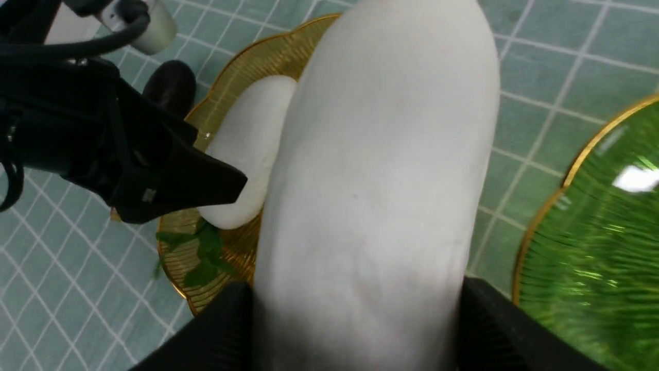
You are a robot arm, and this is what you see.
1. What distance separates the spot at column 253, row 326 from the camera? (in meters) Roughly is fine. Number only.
0.11
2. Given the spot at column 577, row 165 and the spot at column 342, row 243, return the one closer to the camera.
spot at column 342, row 243
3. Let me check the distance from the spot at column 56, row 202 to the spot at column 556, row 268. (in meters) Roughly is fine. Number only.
0.51
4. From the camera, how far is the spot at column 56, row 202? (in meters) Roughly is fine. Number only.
0.52
